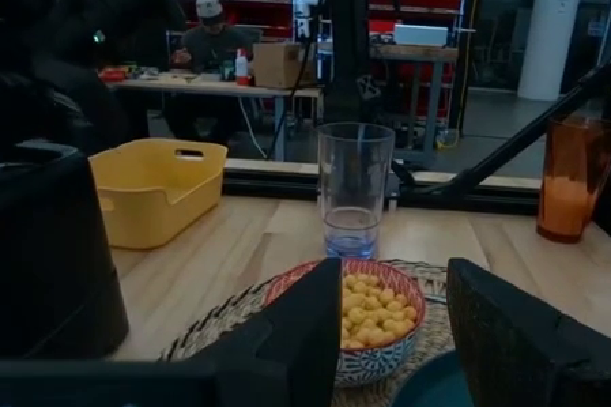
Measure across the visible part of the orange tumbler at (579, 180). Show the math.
True span ≈ 7.9 cm
Opposite edges: (543, 168), (603, 188)
Apparent span = √((603 - 543)² + (188 - 168)²) = 63 px
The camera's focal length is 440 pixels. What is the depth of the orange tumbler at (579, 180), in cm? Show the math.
Depth = focal length × true span / apparent span = 440 × 7.9 / 63 = 55.2 cm
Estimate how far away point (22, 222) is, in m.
0.261
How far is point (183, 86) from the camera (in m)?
2.576
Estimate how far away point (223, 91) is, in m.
2.584
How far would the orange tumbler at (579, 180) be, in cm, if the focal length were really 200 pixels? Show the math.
Depth = focal length × true span / apparent span = 200 × 7.9 / 63 = 25.1 cm
